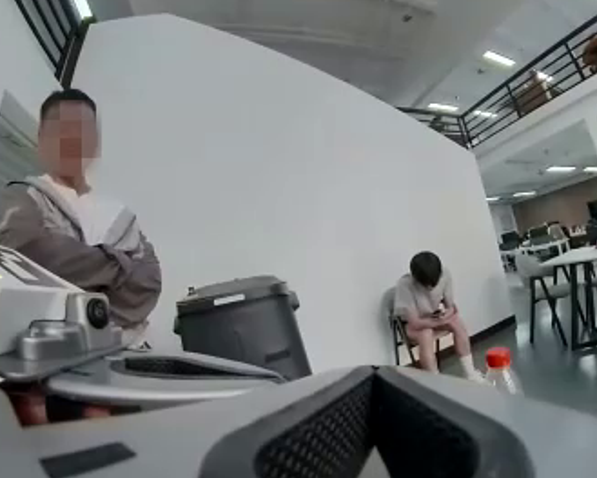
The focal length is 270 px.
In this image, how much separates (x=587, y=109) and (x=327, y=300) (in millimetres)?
3890

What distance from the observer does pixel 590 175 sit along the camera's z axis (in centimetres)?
407.0

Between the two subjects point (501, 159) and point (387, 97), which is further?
point (387, 97)

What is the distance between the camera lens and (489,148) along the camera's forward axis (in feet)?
11.644

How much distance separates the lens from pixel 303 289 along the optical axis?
1.940 metres

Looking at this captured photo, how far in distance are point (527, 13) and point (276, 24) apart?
15.609 feet

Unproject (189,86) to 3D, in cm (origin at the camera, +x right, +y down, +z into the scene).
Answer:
(-89.1, -114.2, 199.2)

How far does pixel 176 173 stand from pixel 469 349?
233.8cm

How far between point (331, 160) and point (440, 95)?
541.0 cm

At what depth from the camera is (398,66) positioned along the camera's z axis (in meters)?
5.072

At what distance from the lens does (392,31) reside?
4.206 m

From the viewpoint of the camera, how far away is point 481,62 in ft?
14.326

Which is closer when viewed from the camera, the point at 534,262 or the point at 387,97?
the point at 534,262

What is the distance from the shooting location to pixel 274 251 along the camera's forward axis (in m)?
1.944

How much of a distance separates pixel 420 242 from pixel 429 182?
23.35 inches

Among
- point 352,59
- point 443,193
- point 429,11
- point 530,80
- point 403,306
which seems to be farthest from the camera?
point 352,59

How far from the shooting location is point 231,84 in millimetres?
2057

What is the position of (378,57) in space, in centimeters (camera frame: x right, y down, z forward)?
(145.9, -378.0, 484.7)

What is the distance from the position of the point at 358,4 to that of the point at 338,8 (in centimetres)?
35.1

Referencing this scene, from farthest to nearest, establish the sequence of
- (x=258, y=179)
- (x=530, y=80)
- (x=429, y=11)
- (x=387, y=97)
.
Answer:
(x=387, y=97), (x=429, y=11), (x=530, y=80), (x=258, y=179)

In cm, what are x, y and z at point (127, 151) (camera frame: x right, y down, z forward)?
(-121.7, -57.9, 184.2)

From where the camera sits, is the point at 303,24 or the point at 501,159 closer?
the point at 501,159

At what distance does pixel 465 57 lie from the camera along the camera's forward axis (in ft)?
12.561
